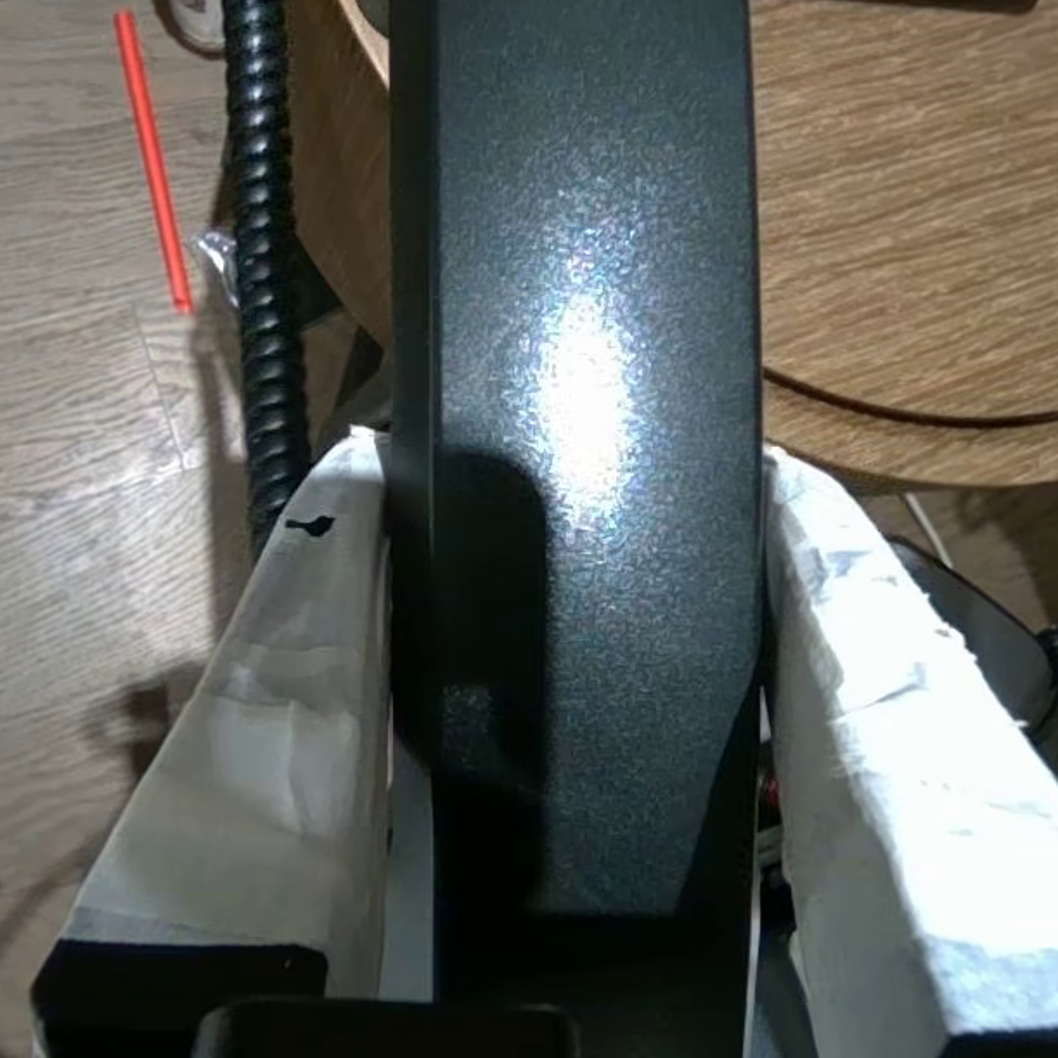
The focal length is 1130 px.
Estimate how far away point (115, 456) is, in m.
0.828
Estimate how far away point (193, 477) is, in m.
0.840
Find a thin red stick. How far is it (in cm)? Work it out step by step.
Position in the image: (153, 156)
Endpoints: (120, 9), (186, 312)
Size in pixels = sqrt((186 - 120)**2 + (312 - 9)**2) = 310 px
Actual size ~ 23.5 cm
Depth = focal length * actual size / size in pixels = 1130 * 23.5 / 310 = 85.7 cm
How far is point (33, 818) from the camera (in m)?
0.802
